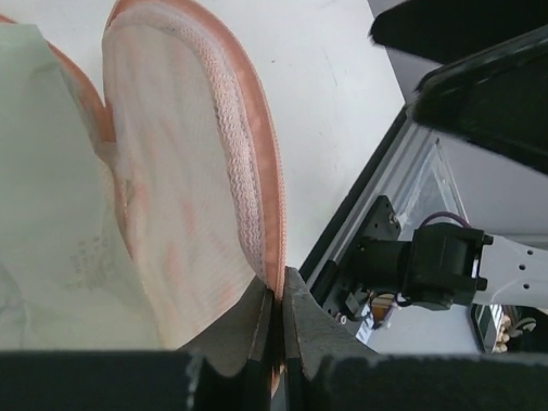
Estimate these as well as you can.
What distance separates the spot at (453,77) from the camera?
0.106 metres.
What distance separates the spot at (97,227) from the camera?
0.281 metres.
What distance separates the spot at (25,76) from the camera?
0.262 metres.
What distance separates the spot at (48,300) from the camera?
0.264 metres.
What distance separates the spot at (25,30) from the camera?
0.261 metres.
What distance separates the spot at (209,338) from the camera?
0.083 metres.
